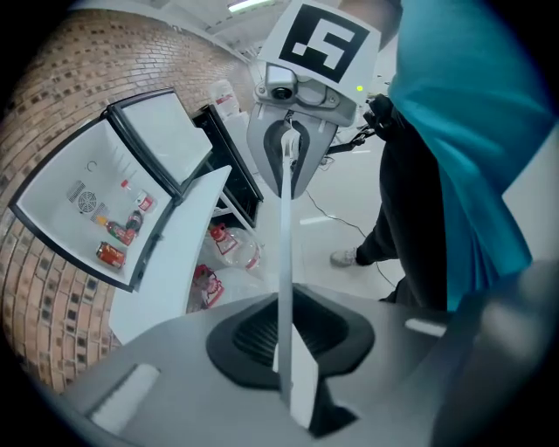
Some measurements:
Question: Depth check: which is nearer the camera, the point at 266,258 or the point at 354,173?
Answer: The point at 266,258

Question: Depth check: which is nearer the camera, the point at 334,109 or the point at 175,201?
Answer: The point at 334,109

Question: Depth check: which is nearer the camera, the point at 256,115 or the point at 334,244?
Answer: The point at 256,115

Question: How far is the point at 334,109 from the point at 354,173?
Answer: Approx. 1677 mm

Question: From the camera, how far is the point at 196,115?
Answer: Approx. 763 mm

